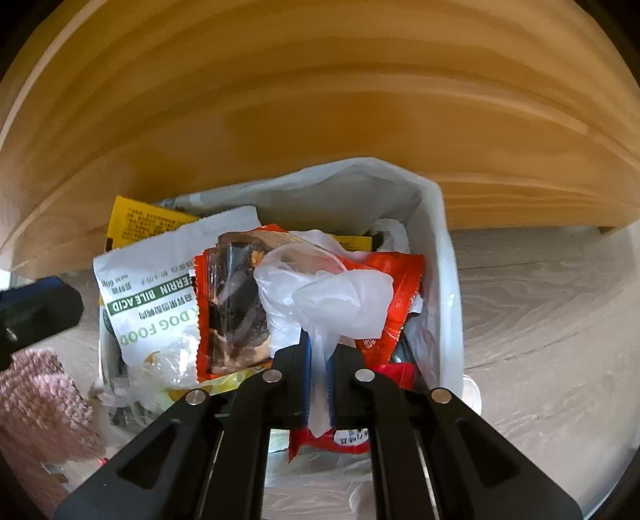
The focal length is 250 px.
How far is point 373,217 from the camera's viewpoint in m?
0.175

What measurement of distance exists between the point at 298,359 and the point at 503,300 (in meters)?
0.340

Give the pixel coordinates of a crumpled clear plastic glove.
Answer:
[332, 296]

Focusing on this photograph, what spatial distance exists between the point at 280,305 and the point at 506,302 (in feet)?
1.128

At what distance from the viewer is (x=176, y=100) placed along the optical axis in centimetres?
7.3

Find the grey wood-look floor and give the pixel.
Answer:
[540, 320]

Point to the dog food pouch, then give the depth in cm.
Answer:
(152,296), 13.3 cm

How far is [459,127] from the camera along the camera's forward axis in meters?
0.097

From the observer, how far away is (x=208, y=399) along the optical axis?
0.063m

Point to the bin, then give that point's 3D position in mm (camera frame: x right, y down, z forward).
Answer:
(448,280), at (62, 7, 107)

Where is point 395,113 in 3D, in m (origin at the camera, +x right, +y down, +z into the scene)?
(0.035, -0.069, 0.093)

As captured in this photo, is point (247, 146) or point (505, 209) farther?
point (505, 209)

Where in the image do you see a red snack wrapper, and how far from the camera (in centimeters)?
(400, 288), 12.7 centimeters

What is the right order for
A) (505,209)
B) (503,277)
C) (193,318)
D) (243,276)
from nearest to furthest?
(243,276) → (193,318) → (505,209) → (503,277)

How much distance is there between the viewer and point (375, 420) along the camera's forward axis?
0.057m

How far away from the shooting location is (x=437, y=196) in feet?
0.376

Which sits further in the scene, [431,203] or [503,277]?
[503,277]

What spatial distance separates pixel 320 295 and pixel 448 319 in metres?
0.063

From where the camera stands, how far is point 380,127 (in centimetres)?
10.4

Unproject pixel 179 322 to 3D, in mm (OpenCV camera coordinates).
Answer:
(-90, 37, 139)

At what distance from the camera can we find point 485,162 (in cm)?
12.3

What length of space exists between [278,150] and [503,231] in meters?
0.365
